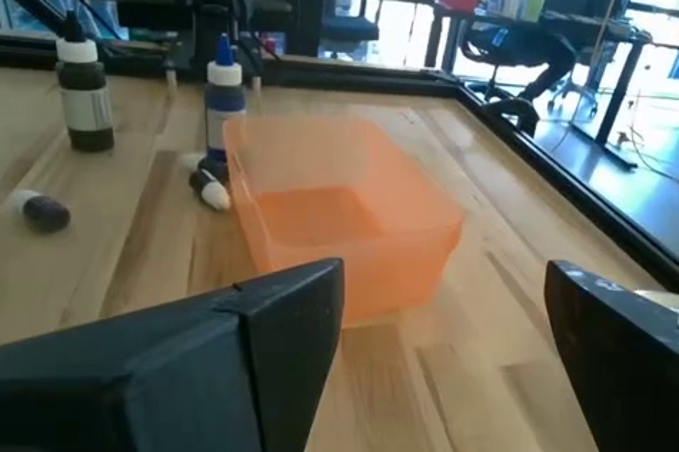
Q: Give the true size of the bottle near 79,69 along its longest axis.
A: approximately 0.116m
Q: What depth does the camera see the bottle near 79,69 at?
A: approximately 0.375m
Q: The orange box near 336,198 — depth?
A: approximately 0.405m
